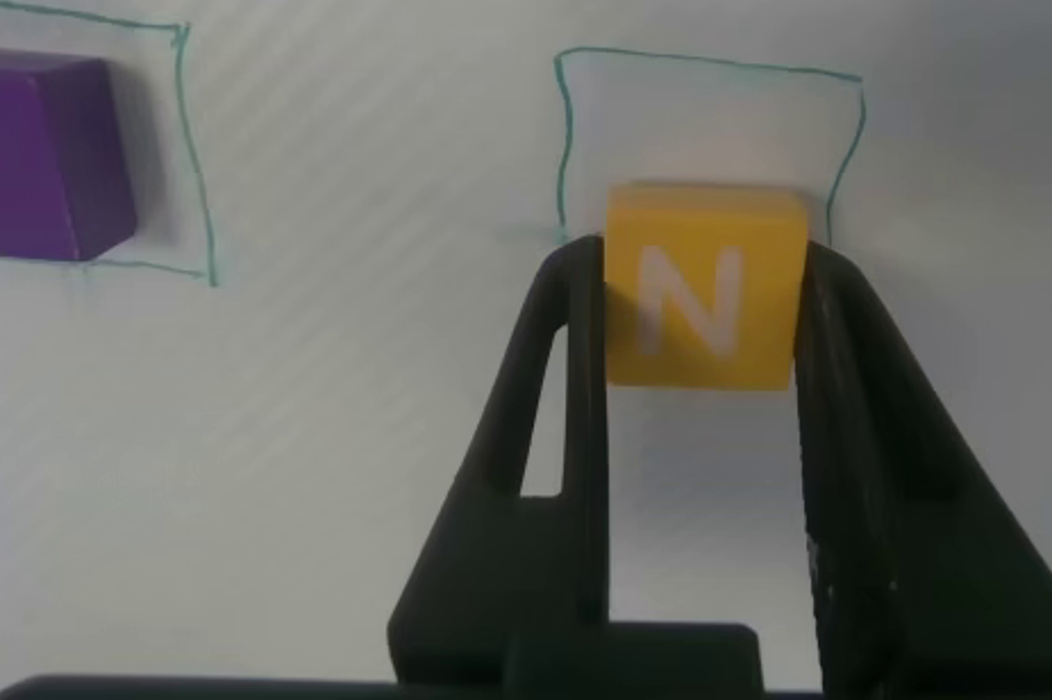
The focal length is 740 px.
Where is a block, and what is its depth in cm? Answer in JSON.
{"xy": [23, 192], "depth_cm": 10.9}
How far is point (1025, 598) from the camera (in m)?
0.07
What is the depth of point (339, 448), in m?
0.15
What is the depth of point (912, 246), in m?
0.13
